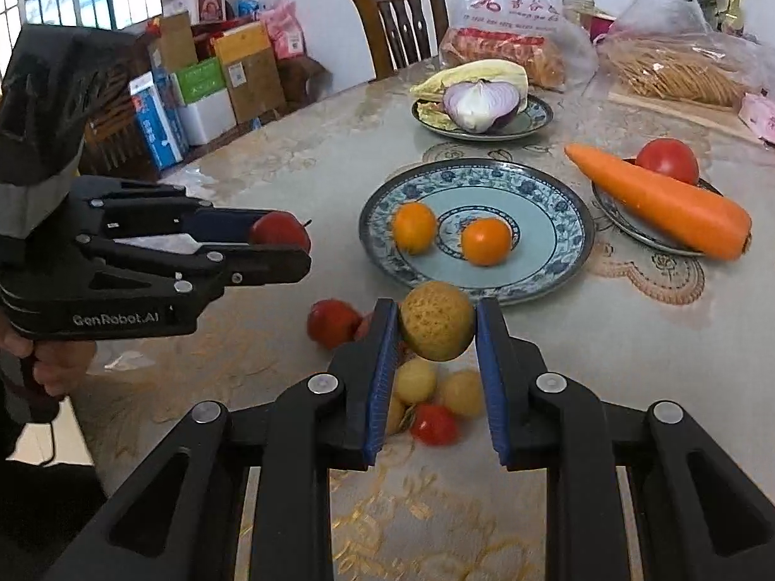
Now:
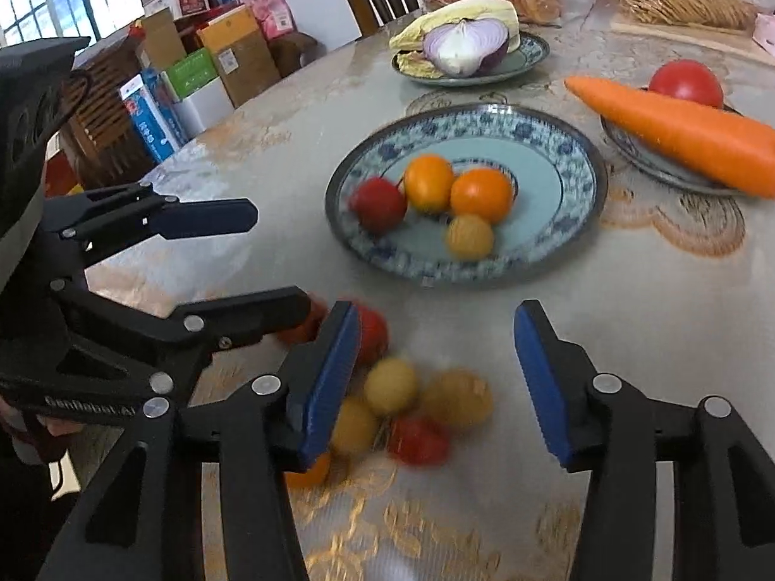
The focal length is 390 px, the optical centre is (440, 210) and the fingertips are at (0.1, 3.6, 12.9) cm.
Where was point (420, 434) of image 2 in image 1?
[436, 420]
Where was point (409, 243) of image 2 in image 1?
[428, 269]
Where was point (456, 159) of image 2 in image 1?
[469, 204]
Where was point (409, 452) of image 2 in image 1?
[426, 434]
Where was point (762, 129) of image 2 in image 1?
[725, 203]
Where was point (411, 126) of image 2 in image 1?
[432, 171]
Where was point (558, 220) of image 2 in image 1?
[551, 264]
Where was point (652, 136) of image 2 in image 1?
[633, 203]
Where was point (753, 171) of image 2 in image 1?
[714, 237]
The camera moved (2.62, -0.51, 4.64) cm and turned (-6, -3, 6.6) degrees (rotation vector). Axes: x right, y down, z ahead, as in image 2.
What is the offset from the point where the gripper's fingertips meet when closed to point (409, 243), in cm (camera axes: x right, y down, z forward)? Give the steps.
Match in image 1: (428, 269)
Lens distortion: small
Without the rotation = (428, 269) rotated by (6, 3, -6.6) degrees = (453, 228)
Disparity in x = 453 − 409 = 44 px
Pixels from centre = 453 − 440 = 13 px
Depth = (focal length × move right − pixels from centre × move ahead) / disparity = (390 × 2.62 − 13 × 4.64) / 44 = (1021.8 − 60.32) / 44 = 961.48 / 44 = 21.9 cm
Right of the camera = (x − centre x) × depth / focal length = (409 − 440) × 21.9 / 390 = -1.7 cm
Down from the camera = (y − centre y) × depth / focal length = (243 − 210) × 21.9 / 390 = 1.9 cm
From the fingertips = (right, down, depth) − fingertips = (-1.7, 1.9, 21.9) − (0.1, 3.6, 12.9) = (-1.8, -1.7, 9.0) cm
If I closed now, would that point be between the fingertips? no
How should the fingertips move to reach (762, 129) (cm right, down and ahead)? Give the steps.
Match in image 1: (725, 203)
Lens distortion: too large to triangulate
Depth by eye ≈ 16.7 cm
Right of the camera ≈ 19.0 cm
Down from the camera ≈ -4.7 cm
From the fingertips = (right, down, depth) − fingertips = (19.0, -4.7, 16.7) − (0.1, 3.6, 12.9) = (18.9, -8.3, 3.8) cm
If I closed now, would that point be between the fingertips? no
